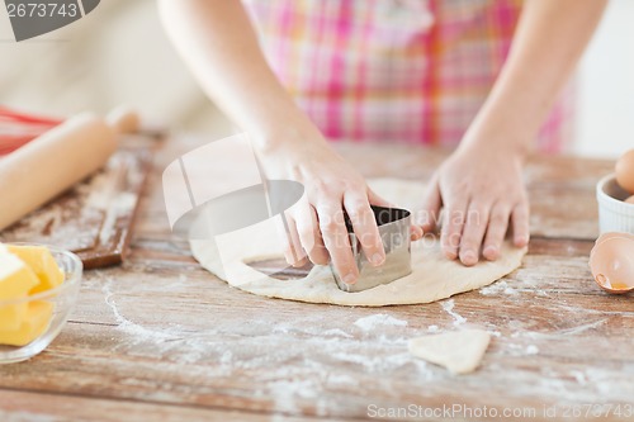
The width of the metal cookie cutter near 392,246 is 70 mm.
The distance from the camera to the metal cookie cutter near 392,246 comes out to 989 mm.
